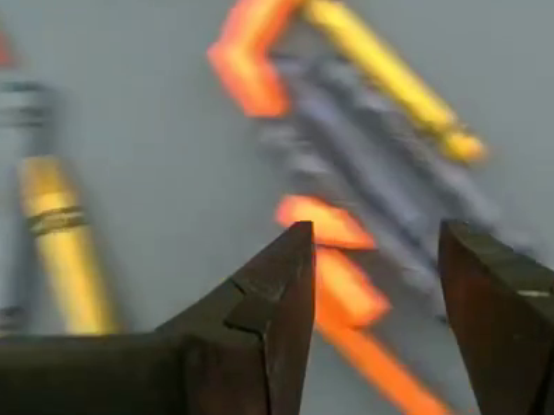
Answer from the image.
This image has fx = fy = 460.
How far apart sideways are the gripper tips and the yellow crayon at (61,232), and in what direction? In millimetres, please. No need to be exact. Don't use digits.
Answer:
left ninety-two millimetres
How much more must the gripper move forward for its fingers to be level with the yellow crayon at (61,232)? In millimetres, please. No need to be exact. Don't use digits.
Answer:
twenty-five millimetres
